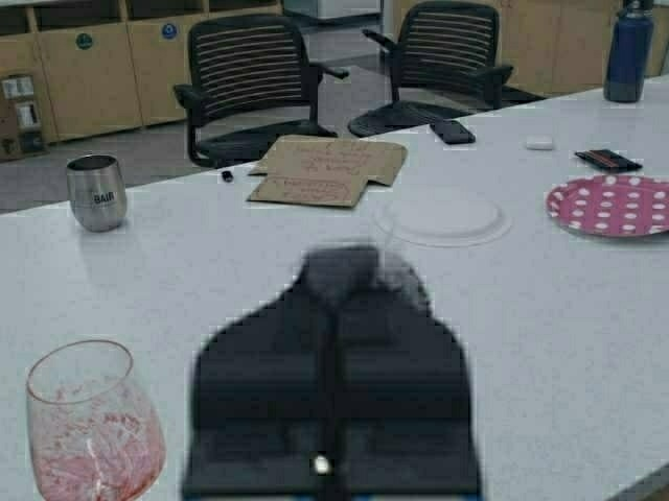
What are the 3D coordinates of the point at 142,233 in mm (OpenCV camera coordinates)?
(-329, -5, 1003)

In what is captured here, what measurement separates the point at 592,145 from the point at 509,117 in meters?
0.219

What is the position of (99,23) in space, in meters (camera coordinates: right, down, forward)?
(-1.409, -1.144, 3.585)

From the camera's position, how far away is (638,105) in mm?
1531

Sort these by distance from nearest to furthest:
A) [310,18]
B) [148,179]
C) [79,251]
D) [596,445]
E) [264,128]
1. [596,445]
2. [79,251]
3. [264,128]
4. [148,179]
5. [310,18]

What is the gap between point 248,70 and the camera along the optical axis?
2122 millimetres

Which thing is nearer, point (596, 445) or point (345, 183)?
point (596, 445)

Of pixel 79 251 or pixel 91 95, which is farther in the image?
pixel 91 95

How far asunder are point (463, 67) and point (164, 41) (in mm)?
2131

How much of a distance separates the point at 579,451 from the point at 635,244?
0.430 meters

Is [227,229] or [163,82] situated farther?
[163,82]

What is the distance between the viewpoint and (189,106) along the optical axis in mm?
2006

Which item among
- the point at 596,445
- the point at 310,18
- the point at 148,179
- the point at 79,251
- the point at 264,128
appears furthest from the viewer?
the point at 310,18

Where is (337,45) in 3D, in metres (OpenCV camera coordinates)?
(-0.199, -1.435, 5.033)

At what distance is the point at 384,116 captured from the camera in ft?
7.707

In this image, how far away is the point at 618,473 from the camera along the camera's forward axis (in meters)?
0.582

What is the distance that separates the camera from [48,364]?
16.32 inches

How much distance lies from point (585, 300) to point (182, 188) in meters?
0.688

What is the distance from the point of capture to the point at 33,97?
3463 mm

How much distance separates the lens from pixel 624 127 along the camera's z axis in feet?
4.585

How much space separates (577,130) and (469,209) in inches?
18.25

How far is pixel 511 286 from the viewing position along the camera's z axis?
2.795 feet

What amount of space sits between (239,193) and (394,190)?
258 millimetres
